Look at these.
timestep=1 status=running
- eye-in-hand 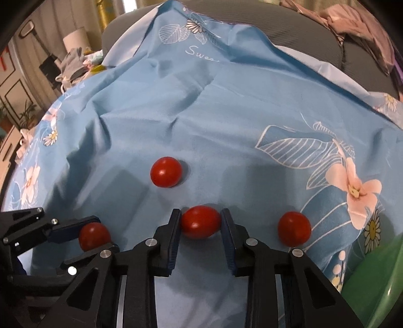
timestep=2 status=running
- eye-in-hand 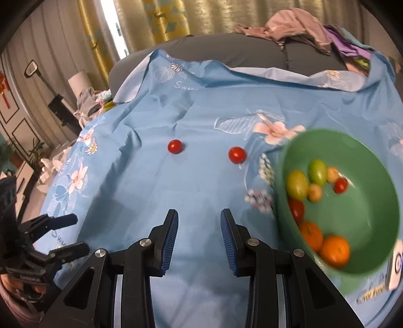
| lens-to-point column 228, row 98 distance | 40 cm |
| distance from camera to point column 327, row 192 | 18 cm |
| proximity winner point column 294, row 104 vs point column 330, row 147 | point column 330, row 147 |
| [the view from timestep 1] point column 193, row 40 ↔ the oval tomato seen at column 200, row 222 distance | 40 cm |
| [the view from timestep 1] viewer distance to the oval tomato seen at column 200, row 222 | 10 cm |
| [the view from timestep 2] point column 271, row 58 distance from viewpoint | 39 cm |
